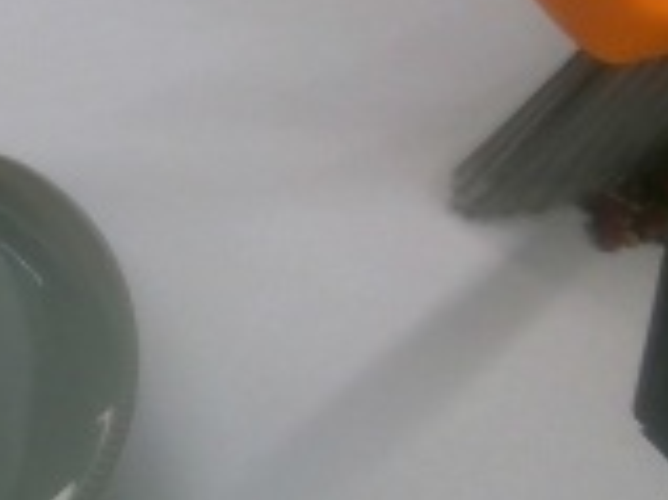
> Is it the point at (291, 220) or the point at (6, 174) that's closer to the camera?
It's the point at (6, 174).
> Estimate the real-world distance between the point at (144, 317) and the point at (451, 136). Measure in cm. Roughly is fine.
14 centimeters or so.
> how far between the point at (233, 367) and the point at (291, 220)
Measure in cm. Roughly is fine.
Straight line: 6 centimeters.
